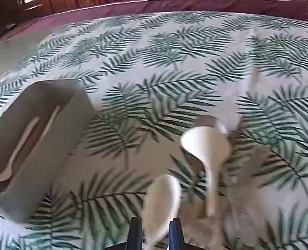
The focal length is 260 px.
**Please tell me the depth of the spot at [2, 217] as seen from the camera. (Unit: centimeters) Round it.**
27

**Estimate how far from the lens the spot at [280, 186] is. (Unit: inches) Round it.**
9

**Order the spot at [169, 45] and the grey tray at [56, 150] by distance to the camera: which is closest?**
grey tray at [56, 150]

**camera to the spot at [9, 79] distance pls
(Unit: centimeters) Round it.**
58

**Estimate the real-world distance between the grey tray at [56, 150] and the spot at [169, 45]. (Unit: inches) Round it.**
13

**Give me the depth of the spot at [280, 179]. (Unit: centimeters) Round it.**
24

